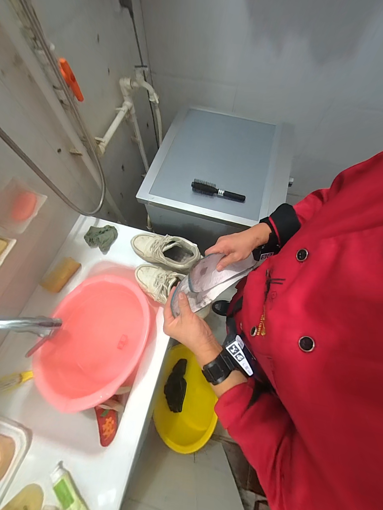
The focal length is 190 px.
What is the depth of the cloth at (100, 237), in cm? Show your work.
Opposite edges: (108, 224), (92, 248)
Real size ≈ 10.5 cm
Size in the image = sqrt((108 - 92)^2 + (248 - 224)^2) = 29 px
Depth = focal length * real size / size in the image = 190 * 10.5 / 29 = 68.8 cm
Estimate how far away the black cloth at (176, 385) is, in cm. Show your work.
Opposite edges: (179, 359), (174, 413)
Real size ≈ 27.9 cm
Size in the image = sqrt((179 - 174)^2 + (413 - 359)^2) = 54 px
Depth = focal length * real size / size in the image = 190 * 27.9 / 54 = 98.2 cm
